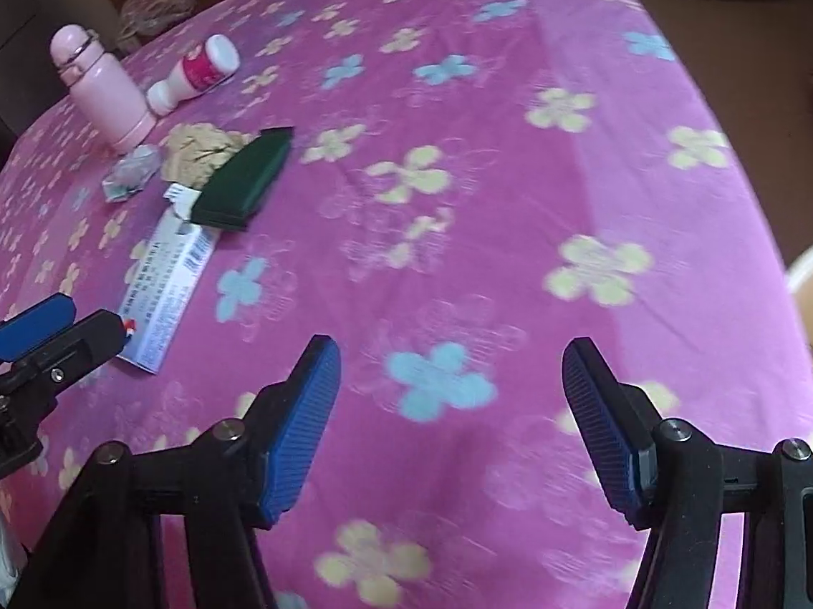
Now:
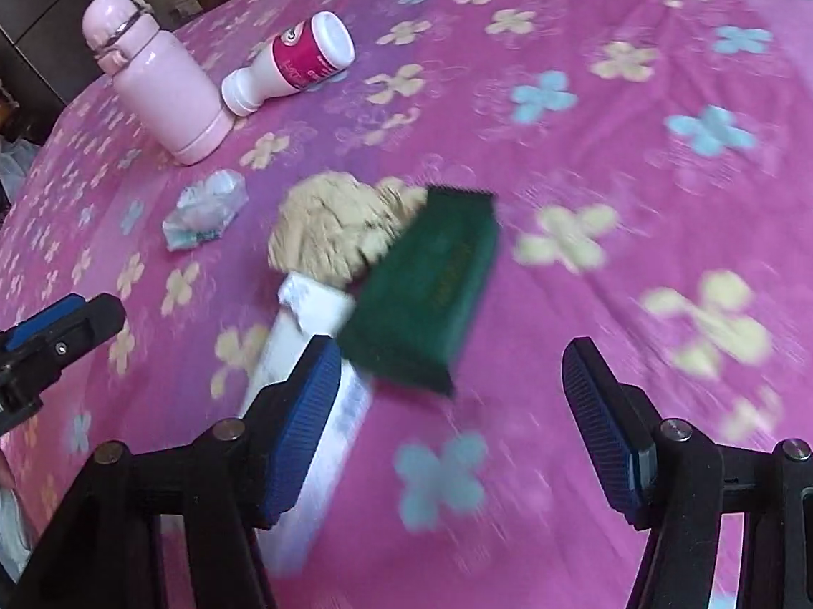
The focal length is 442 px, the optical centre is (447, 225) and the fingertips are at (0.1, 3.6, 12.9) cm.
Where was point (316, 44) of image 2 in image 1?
[208, 56]
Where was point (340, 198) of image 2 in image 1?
[202, 135]
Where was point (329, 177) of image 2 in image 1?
[198, 125]
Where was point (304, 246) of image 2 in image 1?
[180, 165]
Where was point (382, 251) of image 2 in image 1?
[223, 163]
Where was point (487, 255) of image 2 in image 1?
[280, 157]
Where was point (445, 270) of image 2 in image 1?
[254, 166]
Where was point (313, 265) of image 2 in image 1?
[185, 176]
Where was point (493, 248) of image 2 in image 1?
[285, 155]
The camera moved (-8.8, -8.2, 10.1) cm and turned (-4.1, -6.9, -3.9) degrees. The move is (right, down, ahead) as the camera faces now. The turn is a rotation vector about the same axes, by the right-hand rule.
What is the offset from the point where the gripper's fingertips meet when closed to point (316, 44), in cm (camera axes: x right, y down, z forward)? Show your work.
In image 1: (208, 56)
Lens distortion: too large to triangulate
Depth by eye ≈ 28.7 cm
Right of the camera ≈ -9.3 cm
Down from the camera ≈ -13.0 cm
From the fingertips = (right, down, depth) - fingertips = (-9.3, -13.0, 28.7) - (0.1, 3.6, 12.9) = (-9.4, -16.6, 15.8) cm
Between the fingers? no
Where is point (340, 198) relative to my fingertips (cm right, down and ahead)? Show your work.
In image 1: (202, 135)
Lens distortion: too large to triangulate
Depth by eye ≈ 18.2 cm
Right of the camera = (x - centre x) × depth / focal length = (340 - 447) × 18.2 / 442 = -4.4 cm
Down from the camera = (y - centre y) × depth / focal length = (198 - 225) × 18.2 / 442 = -1.1 cm
From the fingertips = (right, down, depth) - fingertips = (-4.4, -1.1, 18.2) - (0.1, 3.6, 12.9) = (-4.5, -4.7, 5.3) cm
Between the fingers? no
